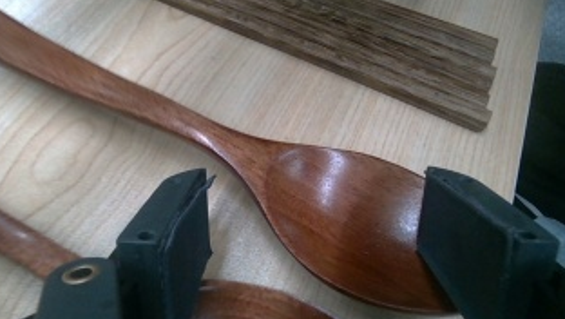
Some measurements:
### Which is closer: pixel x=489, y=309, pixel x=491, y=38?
pixel x=489, y=309

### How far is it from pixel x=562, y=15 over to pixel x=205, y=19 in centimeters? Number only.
134

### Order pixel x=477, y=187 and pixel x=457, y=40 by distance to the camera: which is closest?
pixel x=477, y=187

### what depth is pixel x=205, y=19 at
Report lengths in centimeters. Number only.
15

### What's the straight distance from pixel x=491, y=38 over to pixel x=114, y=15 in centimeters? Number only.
14

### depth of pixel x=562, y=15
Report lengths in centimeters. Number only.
114

